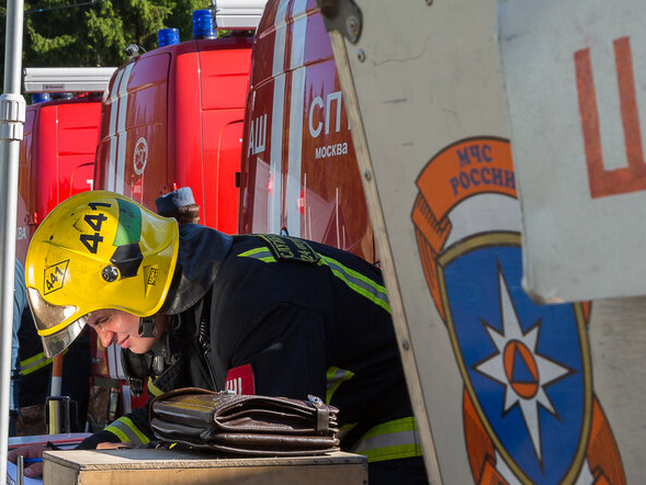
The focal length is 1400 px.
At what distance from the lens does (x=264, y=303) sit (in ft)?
10.5

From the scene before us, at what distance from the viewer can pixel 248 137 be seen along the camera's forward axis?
21.8 feet

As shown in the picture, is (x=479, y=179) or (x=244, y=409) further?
(x=244, y=409)

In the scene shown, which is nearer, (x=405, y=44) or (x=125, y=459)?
(x=405, y=44)

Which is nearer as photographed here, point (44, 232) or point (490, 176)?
point (490, 176)

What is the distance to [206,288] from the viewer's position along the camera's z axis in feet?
11.1

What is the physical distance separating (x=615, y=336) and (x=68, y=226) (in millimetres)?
2115

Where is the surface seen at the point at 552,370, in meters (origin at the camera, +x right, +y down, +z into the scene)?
(0.27, 0.15, 1.65)

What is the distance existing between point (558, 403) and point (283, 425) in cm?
95

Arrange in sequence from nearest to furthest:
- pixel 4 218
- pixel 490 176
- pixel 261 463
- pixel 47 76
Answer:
pixel 490 176
pixel 261 463
pixel 4 218
pixel 47 76

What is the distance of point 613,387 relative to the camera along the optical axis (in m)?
1.56

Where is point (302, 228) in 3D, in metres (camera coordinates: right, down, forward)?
(-0.09, -0.06, 5.79)

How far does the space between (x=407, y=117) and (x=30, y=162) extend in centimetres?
945

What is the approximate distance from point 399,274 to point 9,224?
1488 mm

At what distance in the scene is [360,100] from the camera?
1930mm

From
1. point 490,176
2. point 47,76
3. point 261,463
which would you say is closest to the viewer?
point 490,176

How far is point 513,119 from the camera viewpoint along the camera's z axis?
5.13 feet

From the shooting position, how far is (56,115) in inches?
430

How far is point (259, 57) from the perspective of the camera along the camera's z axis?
6.59 metres

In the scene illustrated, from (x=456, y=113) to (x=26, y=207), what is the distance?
31.4ft

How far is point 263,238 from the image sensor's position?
351 centimetres

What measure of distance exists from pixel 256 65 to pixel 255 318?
3.63 metres

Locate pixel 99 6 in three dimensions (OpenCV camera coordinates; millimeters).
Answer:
(-4776, -5046, 29802)
